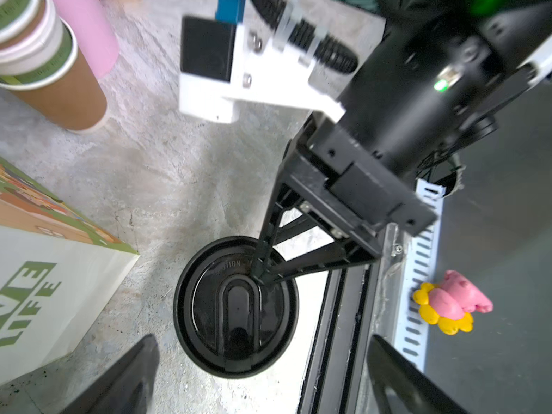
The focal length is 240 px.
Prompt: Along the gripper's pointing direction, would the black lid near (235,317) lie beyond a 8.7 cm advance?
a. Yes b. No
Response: b

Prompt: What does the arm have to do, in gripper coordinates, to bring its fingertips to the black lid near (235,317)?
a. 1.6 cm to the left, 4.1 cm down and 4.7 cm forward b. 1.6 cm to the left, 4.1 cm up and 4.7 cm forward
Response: a

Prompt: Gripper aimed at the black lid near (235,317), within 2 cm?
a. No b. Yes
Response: a

